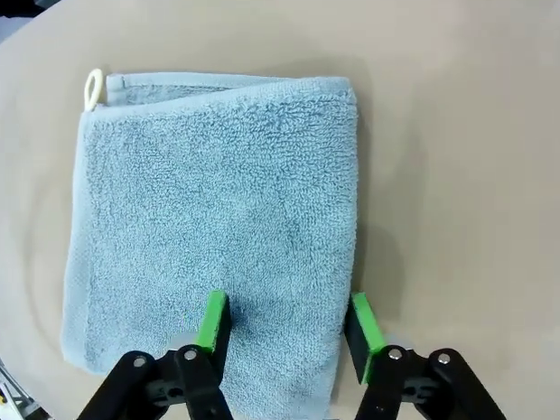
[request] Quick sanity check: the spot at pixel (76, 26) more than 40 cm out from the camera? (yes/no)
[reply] no
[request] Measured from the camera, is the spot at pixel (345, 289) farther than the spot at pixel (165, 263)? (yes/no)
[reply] no
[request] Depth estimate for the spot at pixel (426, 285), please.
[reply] 13.6 cm
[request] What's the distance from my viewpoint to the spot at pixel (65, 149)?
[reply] 21.3 cm
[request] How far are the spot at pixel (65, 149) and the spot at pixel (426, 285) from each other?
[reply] 25.8 cm
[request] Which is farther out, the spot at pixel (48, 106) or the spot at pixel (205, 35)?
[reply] the spot at pixel (48, 106)
